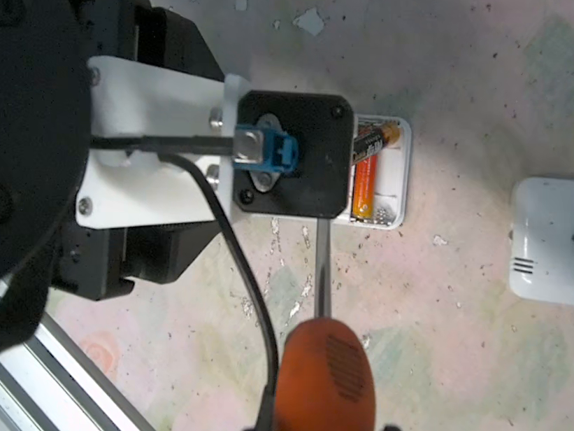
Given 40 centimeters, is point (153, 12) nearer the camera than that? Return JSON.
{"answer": true}
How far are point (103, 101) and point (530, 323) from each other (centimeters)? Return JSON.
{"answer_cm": 21.1}
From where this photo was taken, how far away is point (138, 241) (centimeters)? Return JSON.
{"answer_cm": 19.4}
